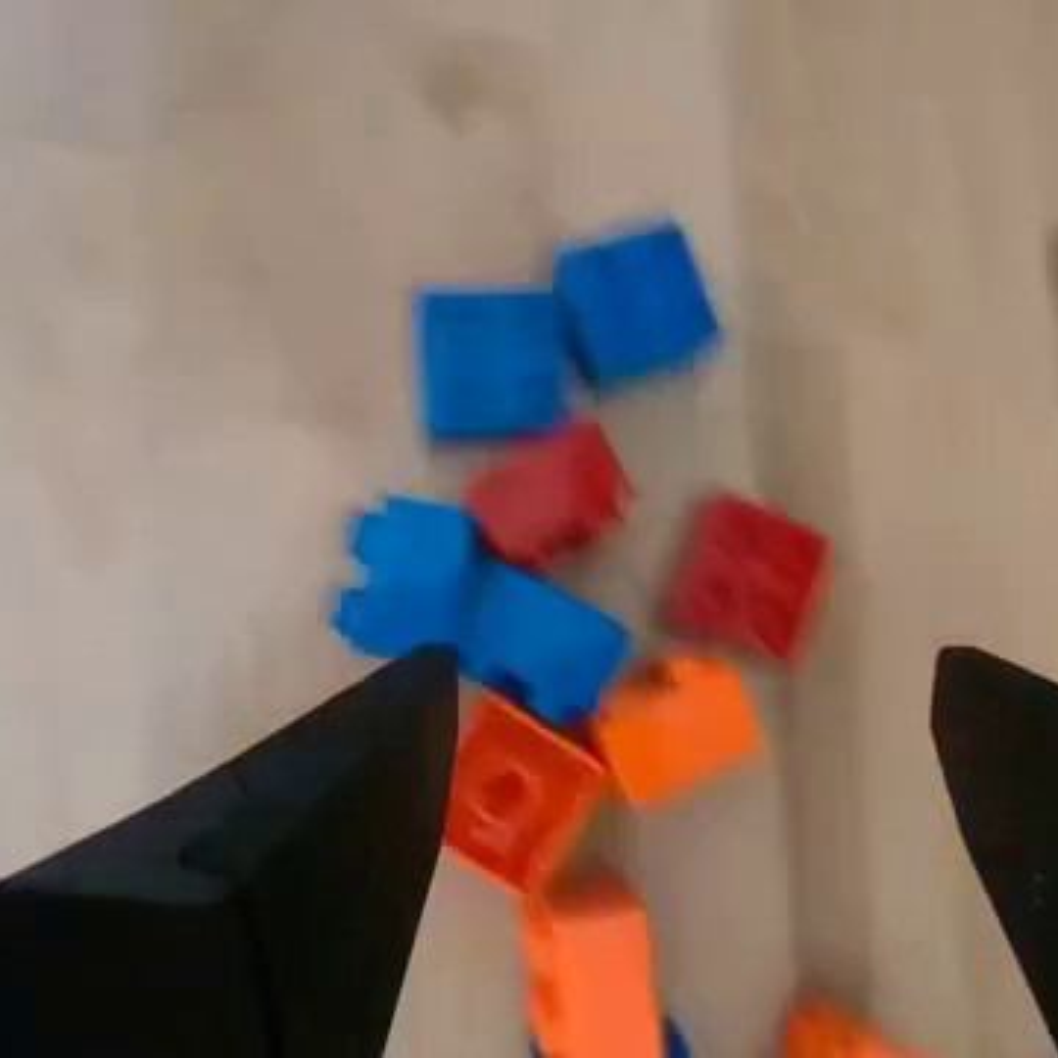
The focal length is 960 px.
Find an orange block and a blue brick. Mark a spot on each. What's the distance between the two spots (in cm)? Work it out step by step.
Orange block: at (674, 730), depth ≈ 21.7 cm
Blue brick: at (545, 648), depth ≈ 20.9 cm
Difference in the image plane ≈ 3.5 cm
Depth difference = 21.7 - 20.9 = 0.8 cm
Distance = √(difference in the image plane² + depth difference²) = √(3.5² + 0.8²) = 3.6 cm
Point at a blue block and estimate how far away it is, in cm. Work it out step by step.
Position in the image: (630, 280)
Opposite edges: (570, 322), (704, 288)
Apparent size = √((704 - 570)² + (322 - 288)²) = 138 px
Physical size ≈ 3.5 cm
Distance from the camera = focal length × physical size / apparent size = 960 × 3.5 / 138 = 24.3 cm
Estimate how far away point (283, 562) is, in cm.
22.1
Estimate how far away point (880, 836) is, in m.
0.248
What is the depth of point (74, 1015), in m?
0.043
